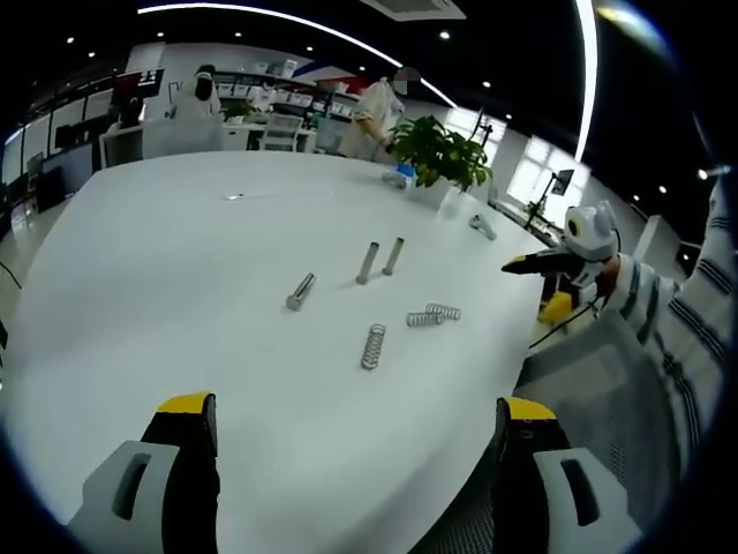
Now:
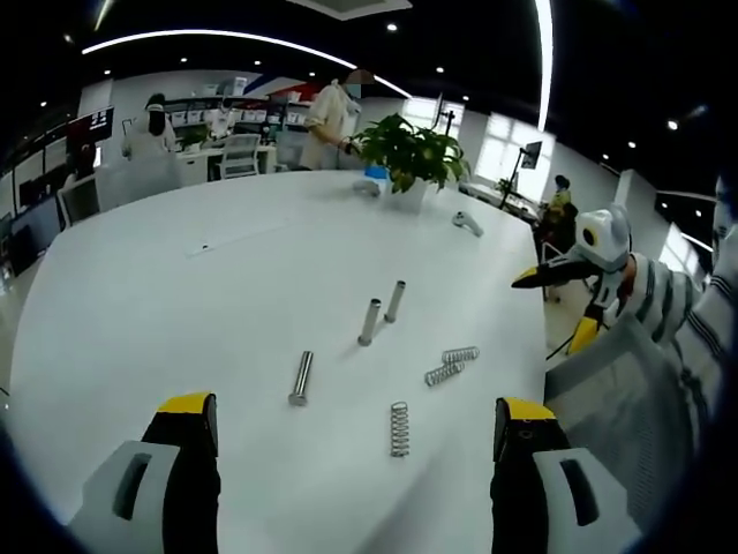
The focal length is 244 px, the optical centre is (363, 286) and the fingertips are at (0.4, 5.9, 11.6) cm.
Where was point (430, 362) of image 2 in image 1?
[415, 310]
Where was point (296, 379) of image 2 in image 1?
[298, 287]
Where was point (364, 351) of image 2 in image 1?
[360, 288]
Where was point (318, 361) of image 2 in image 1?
[318, 284]
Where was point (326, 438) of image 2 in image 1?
[310, 337]
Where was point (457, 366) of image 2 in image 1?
[438, 318]
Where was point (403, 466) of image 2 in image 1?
[369, 377]
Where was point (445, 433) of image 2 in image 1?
[416, 366]
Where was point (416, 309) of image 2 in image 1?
[415, 273]
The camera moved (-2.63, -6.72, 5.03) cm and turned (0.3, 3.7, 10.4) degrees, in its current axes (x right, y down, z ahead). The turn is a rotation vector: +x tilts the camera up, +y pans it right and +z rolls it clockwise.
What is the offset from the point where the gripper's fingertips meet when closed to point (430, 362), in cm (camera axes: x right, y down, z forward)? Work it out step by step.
Match in image 1: (415, 310)
Lens distortion: too large to triangulate
Estimated depth ~ 27.0 cm
Right of the camera ~ 7.9 cm
Down from the camera ~ 9.0 cm
From the fingertips = (right, down, depth) - fingertips = (7.9, 9.0, 27.0) - (0.4, 5.9, 11.6) = (7.5, 3.1, 15.4) cm
If I closed now, would that point be between the fingertips? no
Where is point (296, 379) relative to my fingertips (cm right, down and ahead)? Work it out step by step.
Match in image 1: (298, 287)
Lens distortion: too large to triangulate
Estimated depth ~ 21.3 cm
Right of the camera ~ -6.3 cm
Down from the camera ~ 8.7 cm
From the fingertips = (right, down, depth) - fingertips = (-6.3, 8.7, 21.3) - (0.4, 5.9, 11.6) = (-6.7, 2.8, 9.7) cm
If I closed now, would that point be between the fingertips? no
